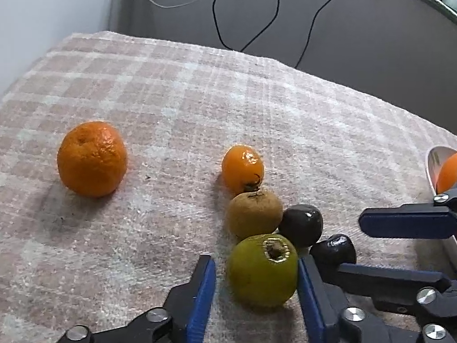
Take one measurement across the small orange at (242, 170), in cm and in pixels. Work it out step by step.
Real size ≈ 2.4 cm
Endpoints: (221, 170), (264, 170)
Size in pixels = 264 - 221 = 43 px
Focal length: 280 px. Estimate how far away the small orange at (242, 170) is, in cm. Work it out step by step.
Depth = focal length × real size / size in pixels = 280 × 2.4 / 43 = 15.6 cm
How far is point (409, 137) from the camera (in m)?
0.28
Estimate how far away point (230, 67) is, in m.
0.25
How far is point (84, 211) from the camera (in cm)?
12.1
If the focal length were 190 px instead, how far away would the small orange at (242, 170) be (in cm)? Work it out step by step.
Depth = focal length × real size / size in pixels = 190 × 2.4 / 43 = 10.6 cm
